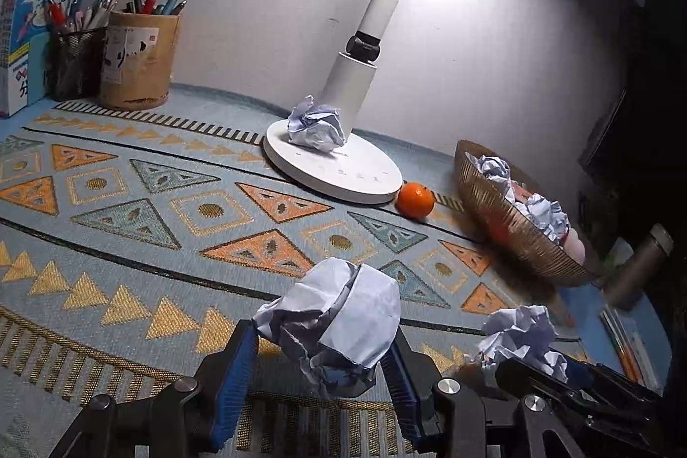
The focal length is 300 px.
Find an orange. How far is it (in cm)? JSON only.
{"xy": [416, 199], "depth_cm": 28.2}
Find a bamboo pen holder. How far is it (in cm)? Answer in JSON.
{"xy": [139, 41], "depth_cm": 22.7}
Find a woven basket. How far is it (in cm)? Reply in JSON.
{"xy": [500, 219], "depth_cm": 26.0}
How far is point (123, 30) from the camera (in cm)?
21.1
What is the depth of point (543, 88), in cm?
32.5
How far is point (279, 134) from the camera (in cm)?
29.8
